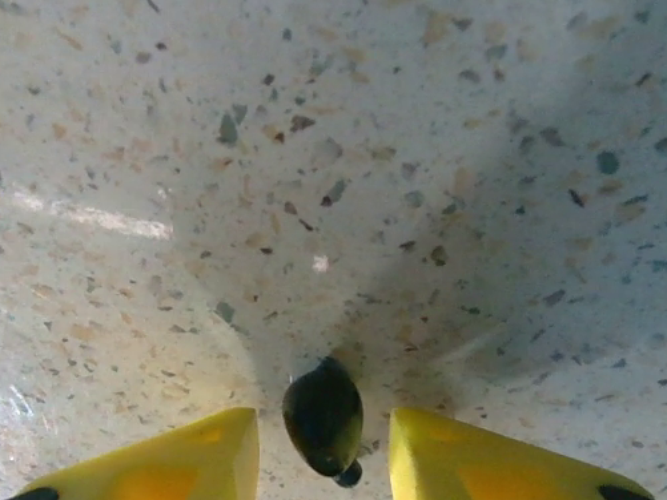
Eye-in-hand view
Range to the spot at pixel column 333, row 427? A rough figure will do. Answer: 8 centimeters
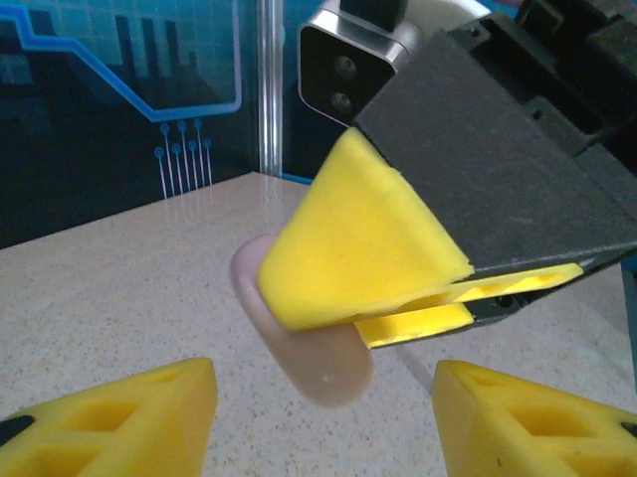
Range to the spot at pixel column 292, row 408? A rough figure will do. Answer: 30 centimeters
